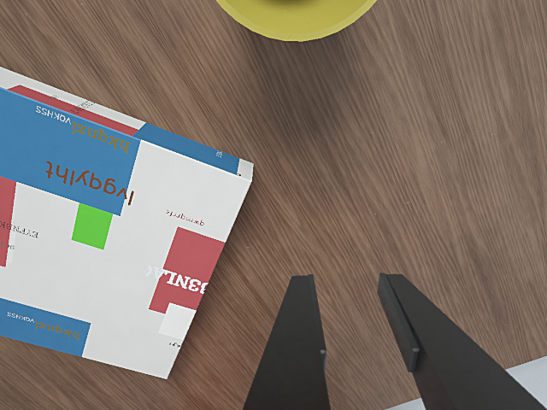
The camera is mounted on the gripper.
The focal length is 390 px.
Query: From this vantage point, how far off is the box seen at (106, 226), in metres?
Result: About 0.282 m
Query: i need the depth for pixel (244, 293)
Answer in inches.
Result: About 14.0 in
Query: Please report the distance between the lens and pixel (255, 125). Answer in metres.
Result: About 0.283 m
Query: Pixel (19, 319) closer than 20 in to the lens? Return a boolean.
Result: True
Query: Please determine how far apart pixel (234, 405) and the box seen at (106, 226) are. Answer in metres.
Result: About 0.259 m
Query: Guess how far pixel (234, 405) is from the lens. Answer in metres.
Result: About 0.426 m
